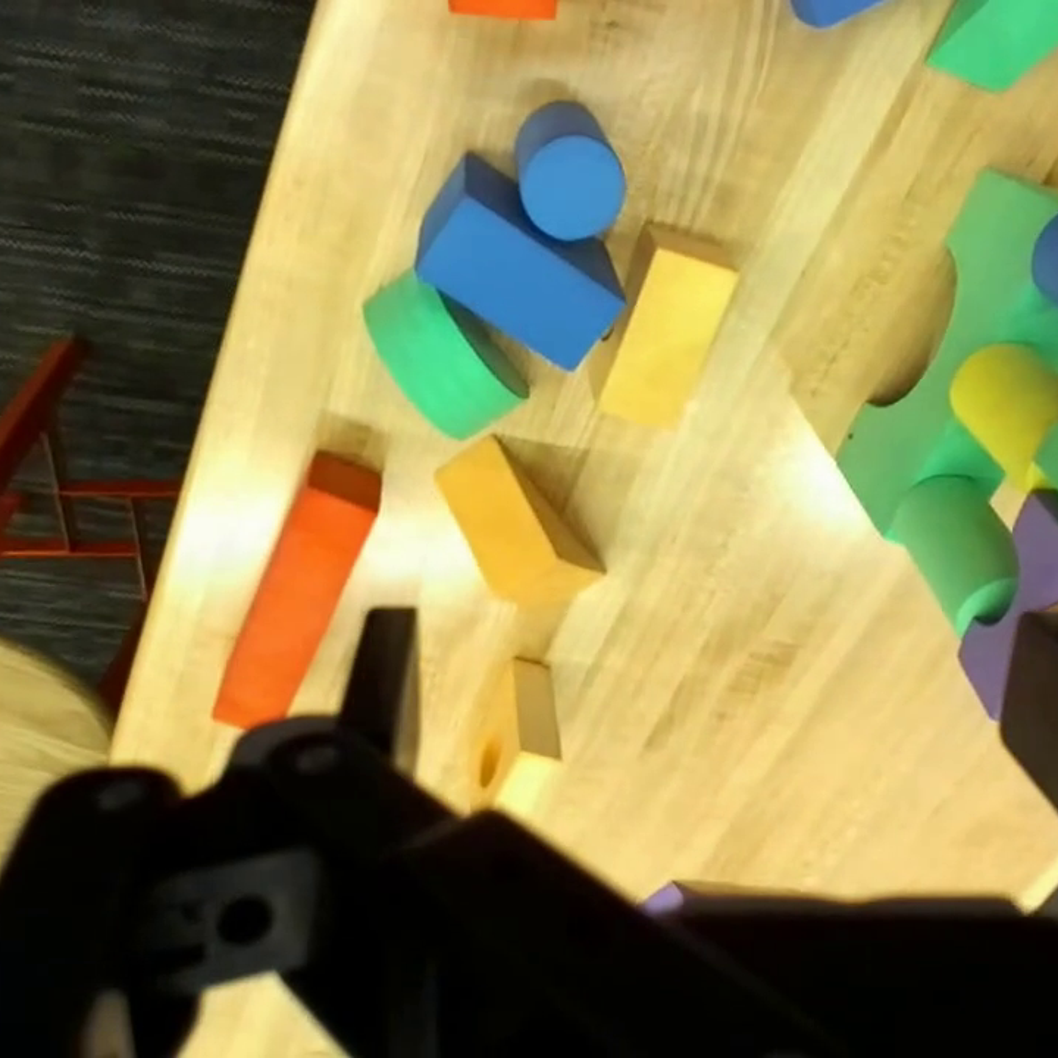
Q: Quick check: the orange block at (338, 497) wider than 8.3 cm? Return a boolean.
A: false
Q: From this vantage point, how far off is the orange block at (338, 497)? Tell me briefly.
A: It's about 50.4 cm away.
